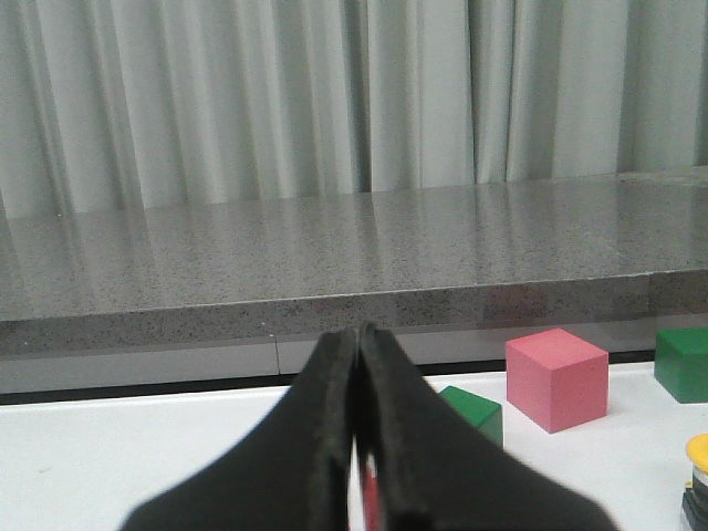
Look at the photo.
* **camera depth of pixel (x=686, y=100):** 111.4 cm
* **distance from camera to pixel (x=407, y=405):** 8.5 cm
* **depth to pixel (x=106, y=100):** 116.2 cm
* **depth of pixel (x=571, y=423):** 46.5 cm
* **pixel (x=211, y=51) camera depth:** 110.1 cm
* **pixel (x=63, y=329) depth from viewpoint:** 56.0 cm
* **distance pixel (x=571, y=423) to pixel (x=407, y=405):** 43.8 cm
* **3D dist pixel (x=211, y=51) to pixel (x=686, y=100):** 96.8 cm
